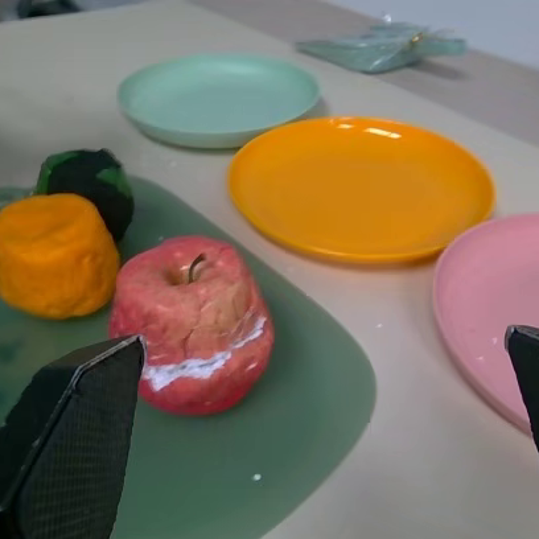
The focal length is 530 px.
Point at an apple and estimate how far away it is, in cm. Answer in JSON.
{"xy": [186, 293], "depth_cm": 21.4}
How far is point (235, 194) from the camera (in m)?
0.387
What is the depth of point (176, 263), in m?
0.237
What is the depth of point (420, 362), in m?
0.283
